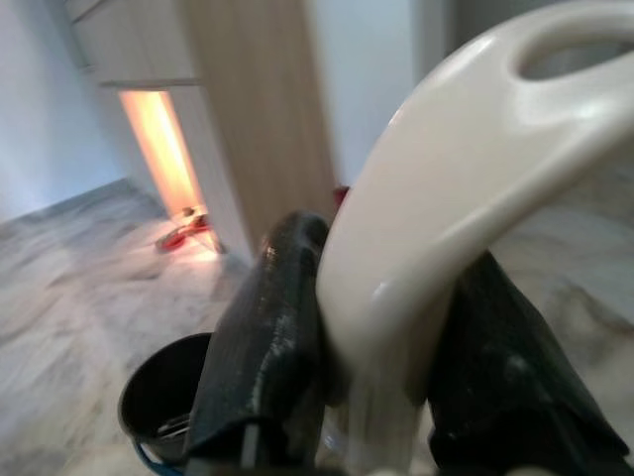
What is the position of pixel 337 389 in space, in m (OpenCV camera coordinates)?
(0.003, 0.027, 0.068)

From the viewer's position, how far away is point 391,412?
0.238ft

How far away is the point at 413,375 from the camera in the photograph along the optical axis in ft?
0.222

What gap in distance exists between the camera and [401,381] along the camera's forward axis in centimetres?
6.7

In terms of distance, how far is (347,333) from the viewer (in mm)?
62

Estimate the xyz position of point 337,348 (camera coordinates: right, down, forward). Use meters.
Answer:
(0.003, 0.019, 0.065)

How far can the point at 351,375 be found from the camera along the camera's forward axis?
0.065 m

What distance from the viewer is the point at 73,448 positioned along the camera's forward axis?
3.366 feet

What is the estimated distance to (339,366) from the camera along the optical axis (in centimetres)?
6.5

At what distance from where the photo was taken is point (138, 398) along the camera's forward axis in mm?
898

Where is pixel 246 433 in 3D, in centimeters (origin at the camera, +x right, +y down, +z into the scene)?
(-1.3, 3.6, 7.2)

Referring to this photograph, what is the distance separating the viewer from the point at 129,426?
83.1cm
